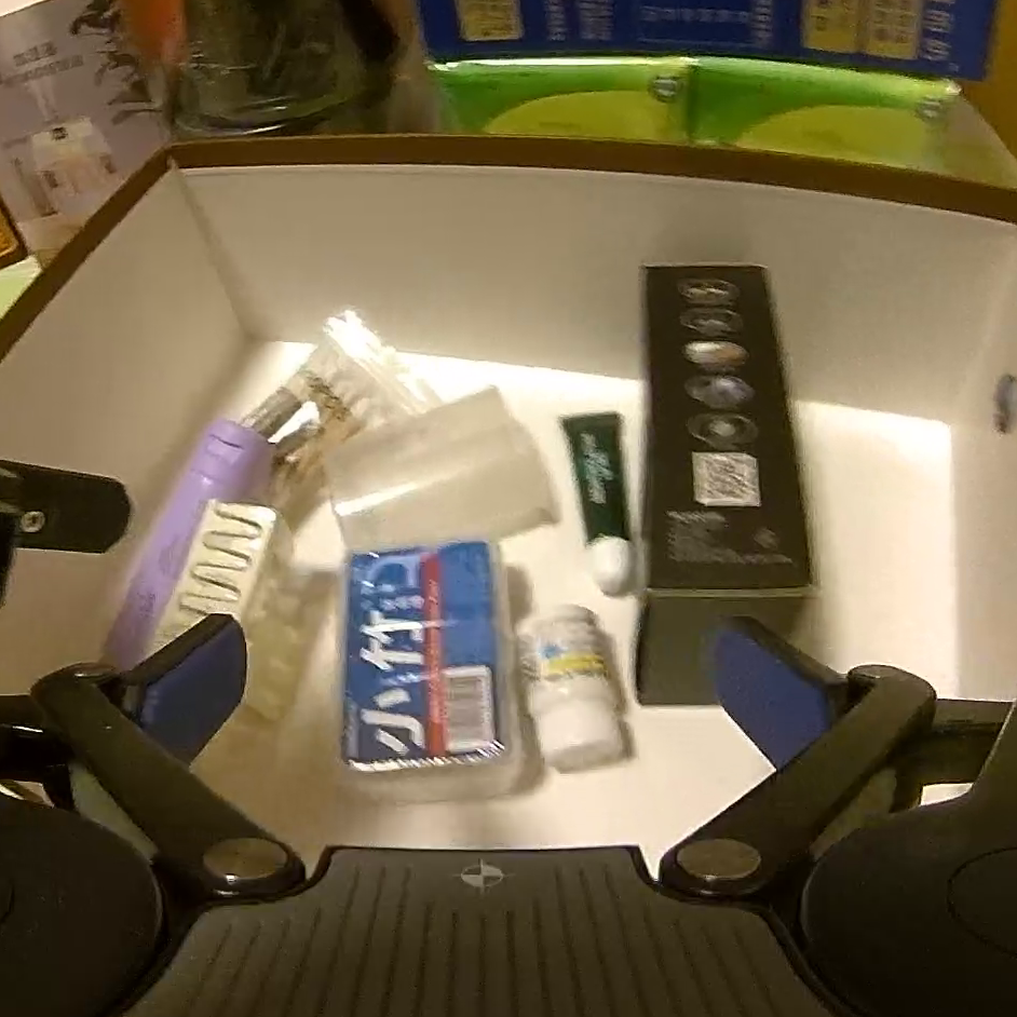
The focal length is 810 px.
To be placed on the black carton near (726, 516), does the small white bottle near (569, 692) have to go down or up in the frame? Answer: up
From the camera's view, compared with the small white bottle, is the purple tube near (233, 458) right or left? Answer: left
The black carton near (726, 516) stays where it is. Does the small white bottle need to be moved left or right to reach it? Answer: right
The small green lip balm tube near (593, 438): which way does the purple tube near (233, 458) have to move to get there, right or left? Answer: right
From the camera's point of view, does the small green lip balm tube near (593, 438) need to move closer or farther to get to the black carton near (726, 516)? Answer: closer
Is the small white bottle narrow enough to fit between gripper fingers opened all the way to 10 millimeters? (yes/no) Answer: no
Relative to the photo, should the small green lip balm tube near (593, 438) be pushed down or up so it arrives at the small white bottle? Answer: down
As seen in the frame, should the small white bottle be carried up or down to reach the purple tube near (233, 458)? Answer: up
